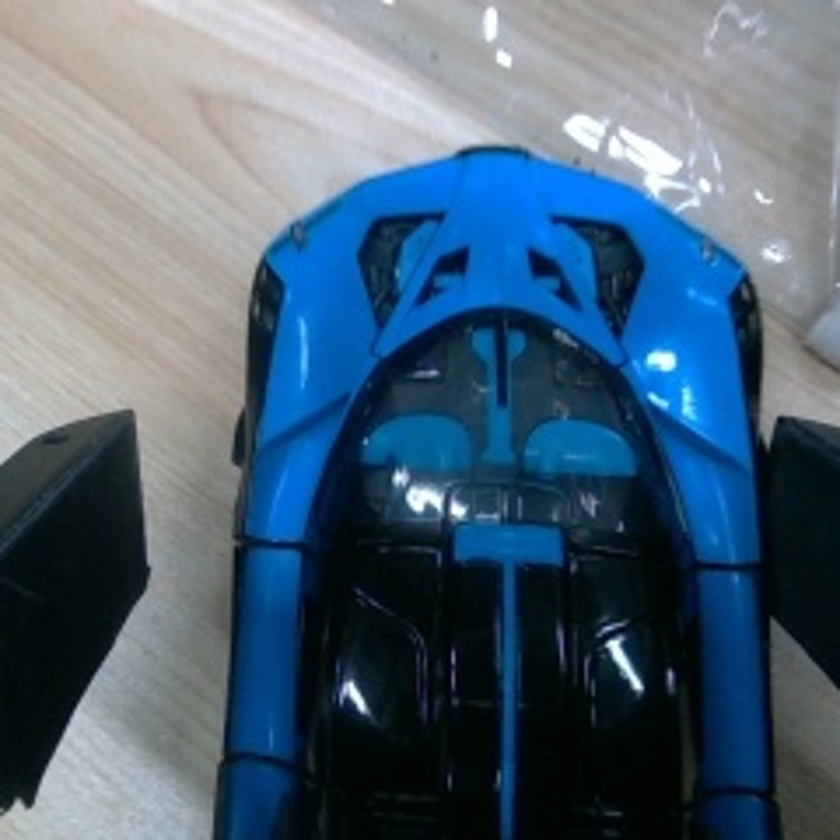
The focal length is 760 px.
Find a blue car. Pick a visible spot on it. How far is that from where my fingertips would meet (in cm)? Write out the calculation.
Where the fingertips would meet: pixel (429, 463), depth ≈ 11.2 cm
Blue car: pixel (502, 621), depth ≈ 7.2 cm
Ahead = object depth - fingertip depth = 7.2 - 11.2 = -4.0 cm
Right of the fingertips ≈ 0.4 cm
Down from the fingertips ≈ 1.3 cm
Straight-line distance = sqrt(ahead^2 + right^2 + down^2) = sqrt((-4.0)^2 + 0.4^2 + 1.3^2) = 4.2 cm
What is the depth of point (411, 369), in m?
0.099
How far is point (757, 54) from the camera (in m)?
0.135
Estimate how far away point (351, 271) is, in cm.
10.4
